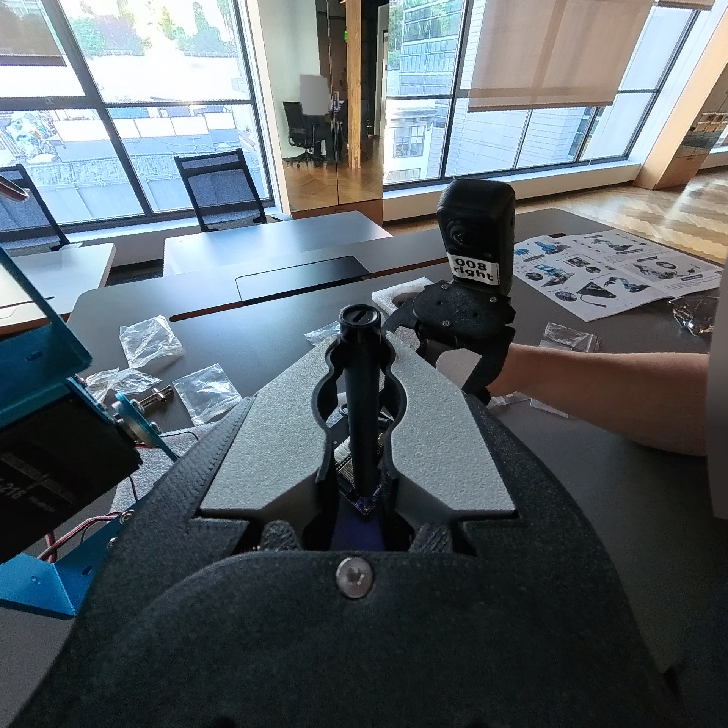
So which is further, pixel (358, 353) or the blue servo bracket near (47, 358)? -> It's pixel (358, 353).
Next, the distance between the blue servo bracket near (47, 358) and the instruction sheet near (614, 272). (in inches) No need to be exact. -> Roughly 32 inches.
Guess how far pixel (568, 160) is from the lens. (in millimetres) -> Close to 4490 millimetres.
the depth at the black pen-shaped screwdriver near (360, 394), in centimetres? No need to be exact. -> Maybe 14 centimetres.
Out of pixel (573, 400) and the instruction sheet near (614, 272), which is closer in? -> The nearer one is pixel (573, 400).
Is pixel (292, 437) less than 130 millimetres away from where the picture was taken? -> yes
